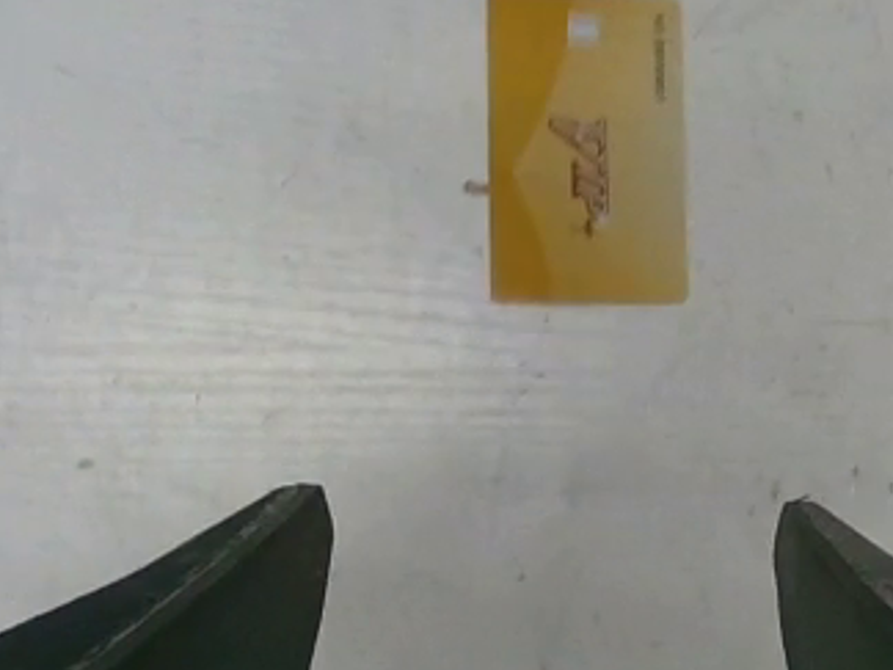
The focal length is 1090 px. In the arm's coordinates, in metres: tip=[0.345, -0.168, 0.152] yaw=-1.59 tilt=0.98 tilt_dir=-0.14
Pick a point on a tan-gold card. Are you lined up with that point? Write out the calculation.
Tan-gold card: at (585, 177)
Spot straight below the gripper: (477, 503)
Gap right in the image ≈ 0.027 m
Gap up in the image ≈ 0.088 m
Image right, in the arm's axes = (cos(yaw), sin(yaw)) = (cos(-1.59), sin(-1.59)) = (-0.019, -1.000)
Image up, in the arm's axes = (-sin(yaw), cos(yaw)) = (1.000, -0.019)
Move = gap right × image right + gap up × image up = 0.027 × (-0.019, -1.000) + 0.088 × (1.000, -0.019) = (0.087, -0.029) m
New position = tip + move = (0.345, -0.168) + (0.087, -0.029) = (0.432, -0.197) m
Length of the move = √(0.087² + (-0.029)²) = 0.092 m
Lined up (within 0.02 m)? 0.092 ≥ 0.02, so no
